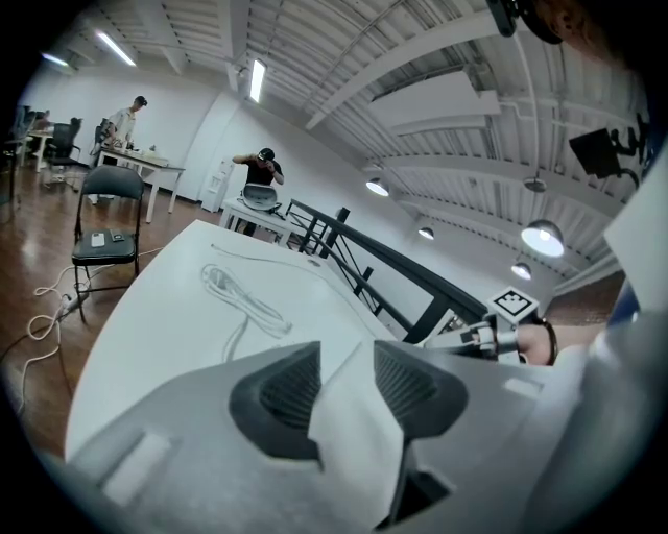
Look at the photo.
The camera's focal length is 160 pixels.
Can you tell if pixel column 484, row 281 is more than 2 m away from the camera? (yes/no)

Yes.

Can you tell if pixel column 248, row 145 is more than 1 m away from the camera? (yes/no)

Yes.

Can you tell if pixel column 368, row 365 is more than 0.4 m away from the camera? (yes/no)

No.

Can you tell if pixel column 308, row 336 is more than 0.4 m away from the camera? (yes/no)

No.

